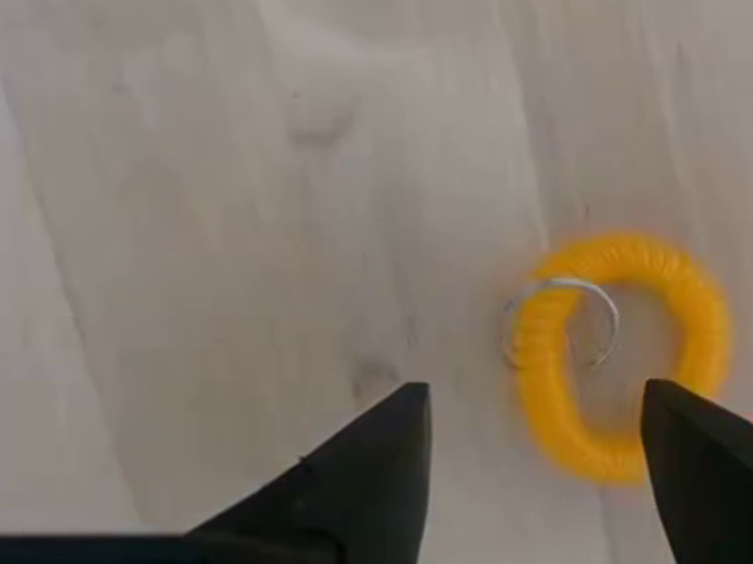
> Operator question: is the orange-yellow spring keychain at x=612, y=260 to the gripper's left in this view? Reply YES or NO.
NO.
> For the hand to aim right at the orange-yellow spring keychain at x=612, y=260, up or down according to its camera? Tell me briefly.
Up.
